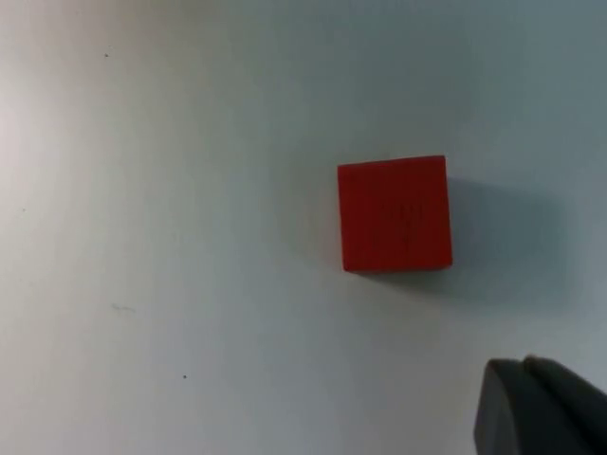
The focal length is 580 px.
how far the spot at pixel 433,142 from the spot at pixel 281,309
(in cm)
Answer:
Roughly 12.2 cm.
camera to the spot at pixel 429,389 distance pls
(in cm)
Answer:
29.6 cm.
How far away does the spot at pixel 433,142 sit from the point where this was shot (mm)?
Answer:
It's roughly 308 mm from the lens.
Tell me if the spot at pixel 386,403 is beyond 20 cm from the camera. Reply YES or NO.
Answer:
YES
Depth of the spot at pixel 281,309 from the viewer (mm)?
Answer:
It's 316 mm away.
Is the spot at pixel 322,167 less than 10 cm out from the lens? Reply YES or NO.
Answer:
NO
